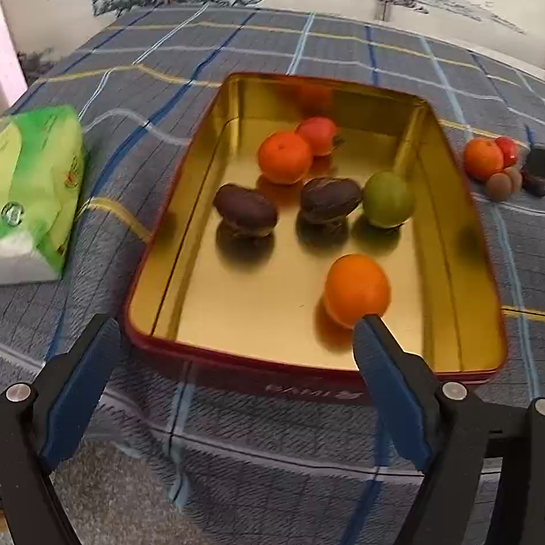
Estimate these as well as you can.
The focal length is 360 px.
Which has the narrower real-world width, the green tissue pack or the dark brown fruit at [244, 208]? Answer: The dark brown fruit
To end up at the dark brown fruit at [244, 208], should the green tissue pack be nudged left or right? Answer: Right
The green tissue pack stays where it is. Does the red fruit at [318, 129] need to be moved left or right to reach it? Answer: Left
